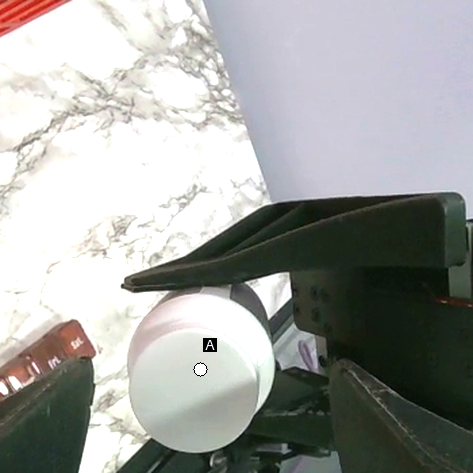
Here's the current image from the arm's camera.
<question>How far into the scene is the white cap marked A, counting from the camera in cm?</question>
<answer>15.5 centimetres.</answer>
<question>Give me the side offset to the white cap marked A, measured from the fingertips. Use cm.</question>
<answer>Left 0.3 centimetres.</answer>
